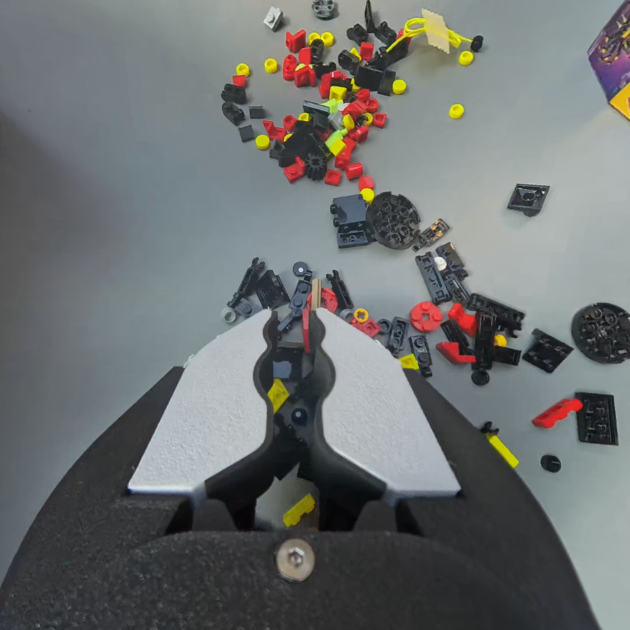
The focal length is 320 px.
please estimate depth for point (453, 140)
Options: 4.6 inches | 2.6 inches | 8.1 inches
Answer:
8.1 inches
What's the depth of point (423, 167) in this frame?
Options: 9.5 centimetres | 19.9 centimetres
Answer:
19.9 centimetres
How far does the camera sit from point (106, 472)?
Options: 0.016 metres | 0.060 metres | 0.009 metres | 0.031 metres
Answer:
0.060 metres
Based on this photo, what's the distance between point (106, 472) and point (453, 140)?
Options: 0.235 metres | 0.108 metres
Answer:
0.235 metres
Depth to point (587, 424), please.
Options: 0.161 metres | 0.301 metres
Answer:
0.161 metres
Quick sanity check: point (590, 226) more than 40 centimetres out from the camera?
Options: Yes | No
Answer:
No
